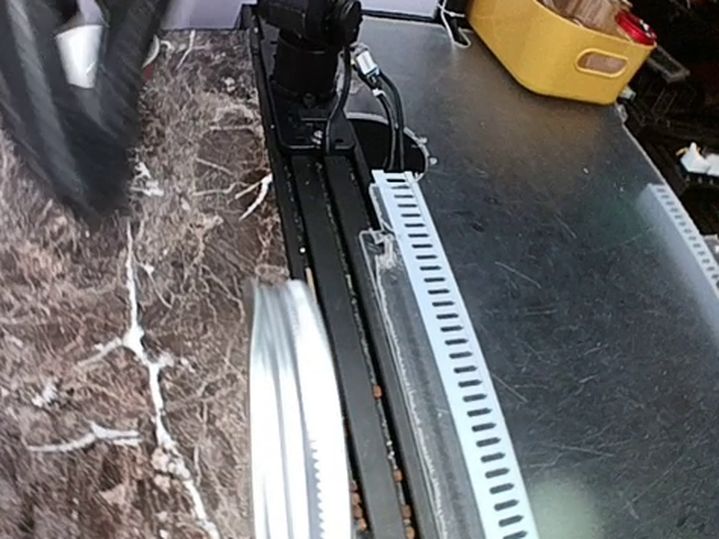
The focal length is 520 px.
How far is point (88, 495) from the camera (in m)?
0.266
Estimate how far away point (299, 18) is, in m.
0.398
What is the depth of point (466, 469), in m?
0.305
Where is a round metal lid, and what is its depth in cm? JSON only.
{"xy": [299, 454], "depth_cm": 6.4}
